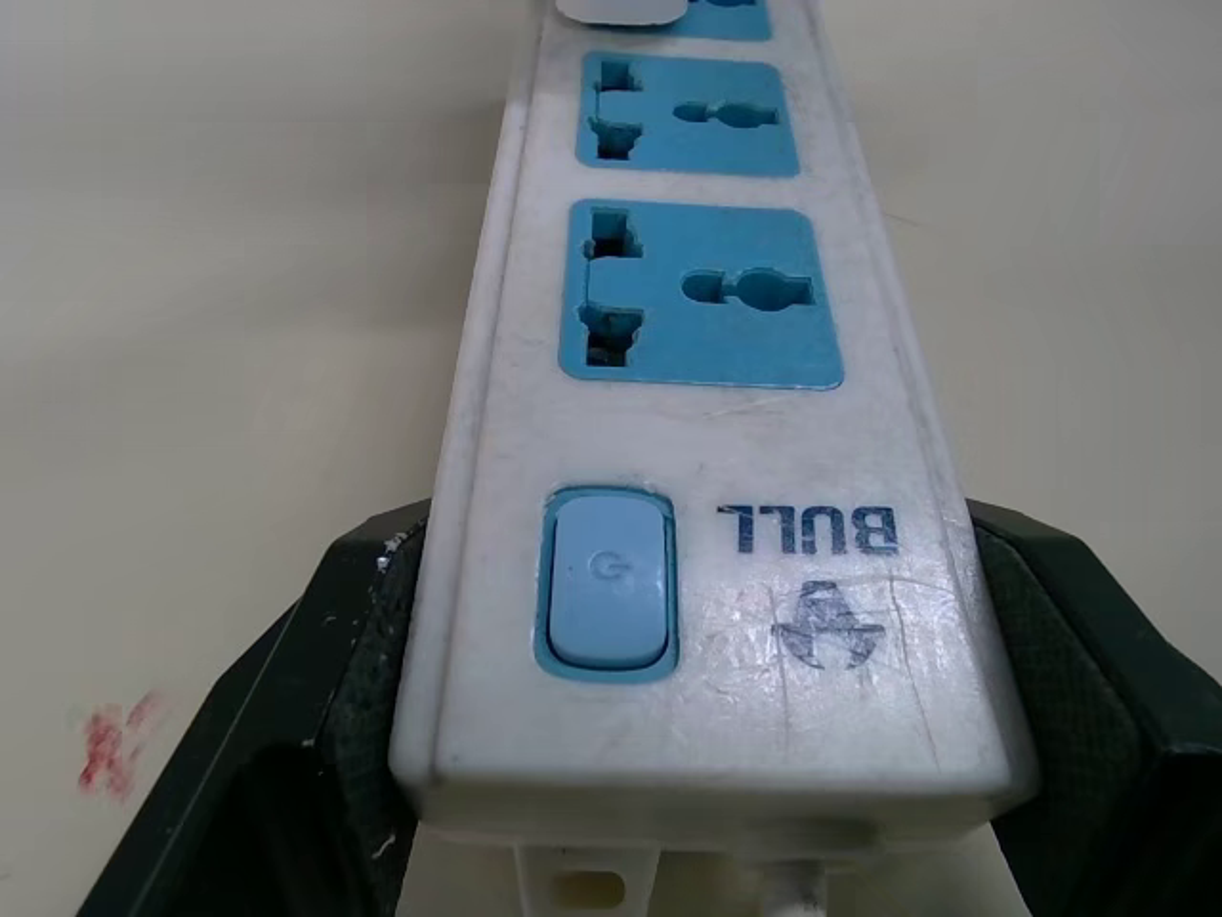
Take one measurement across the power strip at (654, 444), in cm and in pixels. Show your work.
True size ≈ 5.7 cm
Edges: (434, 506), (922, 371)
Size in pixels = sqrt((922 - 434)^2 + (506 - 371)^2) = 506 px
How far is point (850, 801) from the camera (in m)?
0.064
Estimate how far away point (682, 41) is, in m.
0.130
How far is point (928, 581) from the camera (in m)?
0.072
